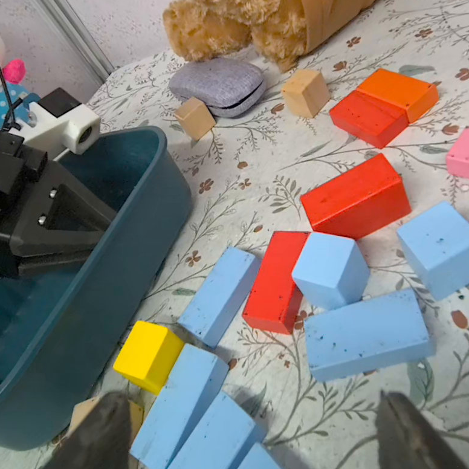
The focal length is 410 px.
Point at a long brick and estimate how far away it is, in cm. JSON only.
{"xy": [365, 333], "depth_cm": 20.4}
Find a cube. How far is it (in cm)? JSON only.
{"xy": [442, 249], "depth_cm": 19.9}
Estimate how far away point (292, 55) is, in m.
0.44
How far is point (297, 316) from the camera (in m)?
0.25
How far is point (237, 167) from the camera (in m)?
0.38
